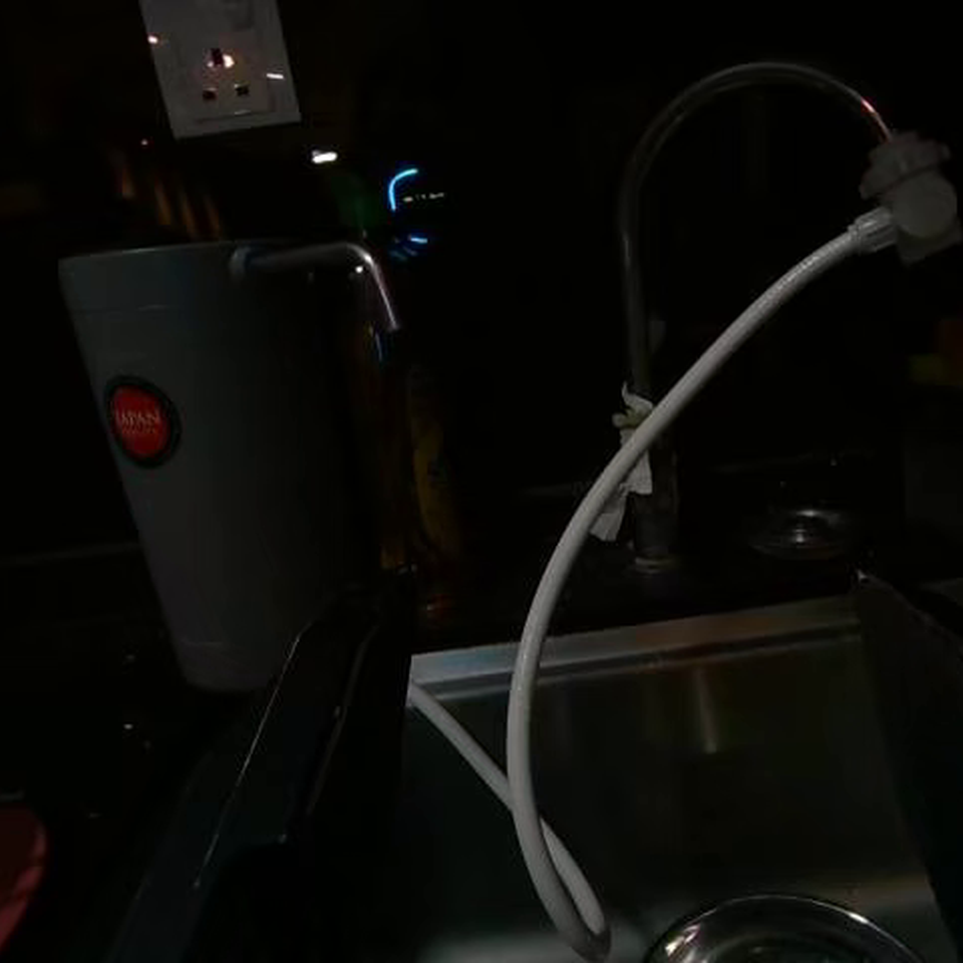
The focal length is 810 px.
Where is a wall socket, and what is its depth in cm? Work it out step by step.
Location: (221, 65)
Endpoints: (156, 70), (285, 51)
Size in pixels = √((285 - 156)² + (70 - 51)²) = 130 px
Real size ≈ 8.0 cm
Depth = focal length × real size / size in pixels = 810 × 8.0 / 130 = 49.8 cm
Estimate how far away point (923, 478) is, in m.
0.558
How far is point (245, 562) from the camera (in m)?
0.433
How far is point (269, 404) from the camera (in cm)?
42.2
